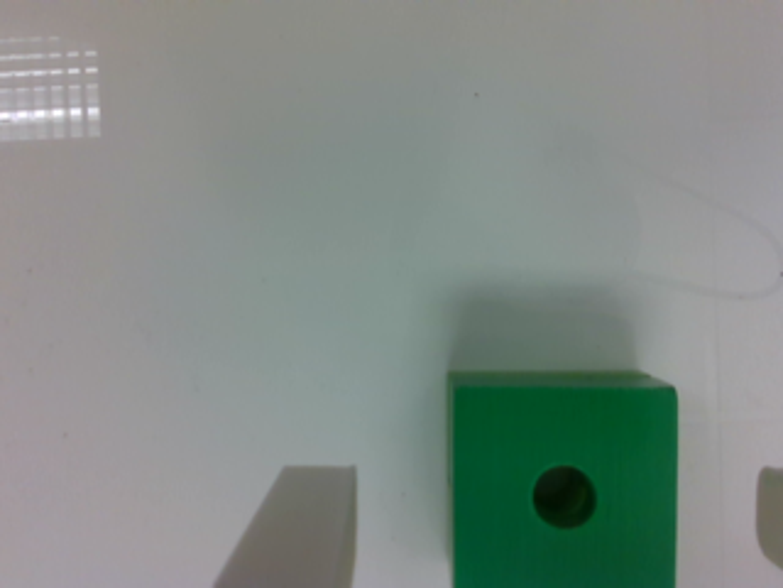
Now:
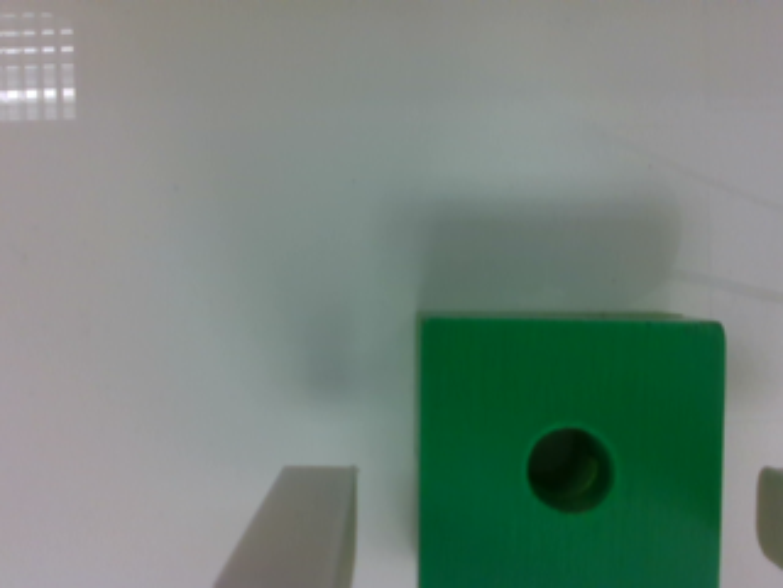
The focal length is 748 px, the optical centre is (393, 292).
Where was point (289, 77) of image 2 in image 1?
[348, 196]
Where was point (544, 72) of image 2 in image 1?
[542, 189]
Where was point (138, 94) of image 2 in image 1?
[233, 211]
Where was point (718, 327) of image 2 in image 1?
[672, 390]
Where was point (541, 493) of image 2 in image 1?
[544, 513]
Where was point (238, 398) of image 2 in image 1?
[311, 439]
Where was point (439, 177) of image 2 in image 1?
[462, 270]
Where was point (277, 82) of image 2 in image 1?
[339, 199]
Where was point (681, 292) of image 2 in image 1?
[650, 355]
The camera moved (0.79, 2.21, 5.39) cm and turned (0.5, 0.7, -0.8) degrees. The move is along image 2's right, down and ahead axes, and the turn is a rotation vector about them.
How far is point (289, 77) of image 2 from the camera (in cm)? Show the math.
In image 1: (348, 196)
Lens distortion: small
With the camera's turn undone = (348, 196) rotated by (-0.5, -0.7, 0.8) degrees = (340, 202)
Parallax in y = 202 - 77 = 125 px
Pixels from centre = 202 - 292 = -90 px
Depth = (focal length * move down - pixels from centre * move ahead) / parallax = (748 * 2.21 - (-90) * 5.39) / 125 = (1653.08 - (-485.1)) / 125 = 2138.18 / 125 = 17.1 cm
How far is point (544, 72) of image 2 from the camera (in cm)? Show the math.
In image 1: (542, 189)
Lens distortion: small
With the camera's turn undone = (542, 189) rotated by (-0.5, -0.7, 0.8) degrees = (534, 198)
Parallax in y = 198 - 72 = 126 px
Pixels from centre = 198 - 292 = -94 px
Depth = (focal length * move down - pixels from centre * move ahead) / parallax = (748 * 2.21 - (-94) * 5.39) / 126 = (1653.08 - (-506.66)) / 126 = 2159.74 / 126 = 17.1 cm
